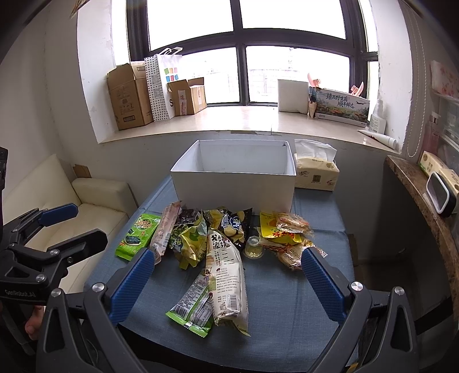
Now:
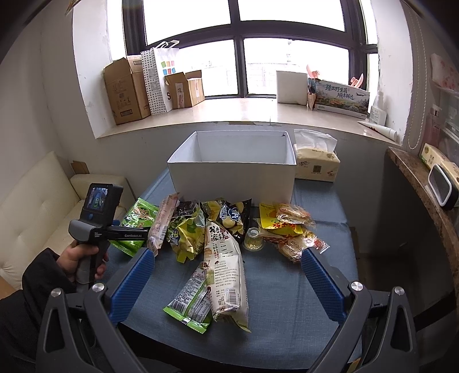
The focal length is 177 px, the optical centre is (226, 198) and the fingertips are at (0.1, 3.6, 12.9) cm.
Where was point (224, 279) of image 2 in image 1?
[225, 285]
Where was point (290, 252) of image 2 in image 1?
[289, 260]
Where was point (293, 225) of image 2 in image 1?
[292, 234]
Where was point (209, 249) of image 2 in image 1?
[211, 257]
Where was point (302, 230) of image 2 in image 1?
[301, 239]
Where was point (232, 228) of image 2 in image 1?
[233, 237]
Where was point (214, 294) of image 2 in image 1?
[216, 299]
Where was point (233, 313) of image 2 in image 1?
[234, 317]
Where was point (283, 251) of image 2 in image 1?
[282, 259]
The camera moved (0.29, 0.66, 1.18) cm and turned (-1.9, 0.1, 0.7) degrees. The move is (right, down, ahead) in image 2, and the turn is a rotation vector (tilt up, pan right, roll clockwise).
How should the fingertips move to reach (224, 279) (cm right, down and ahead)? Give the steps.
In image 1: (225, 285)
Lens distortion: small
Without the rotation = (225, 285) rotated by (1.9, -0.1, -0.7) degrees = (226, 278)
Parallax in x = 226 − 224 = 2 px, too small to triangulate
Depth by eye ≈ 23.2 cm
Right of the camera ≈ -0.3 cm
Down from the camera ≈ 11.4 cm
Offset = (right, down, depth) − fingertips = (-0.3, 11.4, 23.2) − (0.1, 3.6, 12.9) = (-0.4, 7.8, 10.3) cm
Would closing now pinch that exact spot? no
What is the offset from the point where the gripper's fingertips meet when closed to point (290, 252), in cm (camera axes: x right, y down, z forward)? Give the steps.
In image 1: (289, 260)
Lens distortion: small
Without the rotation = (289, 260) rotated by (1.9, -0.1, -0.7) degrees = (289, 253)
Parallax in x = 289 − 290 = -1 px, too small to triangulate
Depth by eye ≈ 29.4 cm
Right of the camera ≈ 11.6 cm
Down from the camera ≈ 9.8 cm
Offset = (right, down, depth) − fingertips = (11.6, 9.8, 29.4) − (0.1, 3.6, 12.9) = (11.5, 6.2, 16.5) cm
Would closing now pinch that exact spot? no
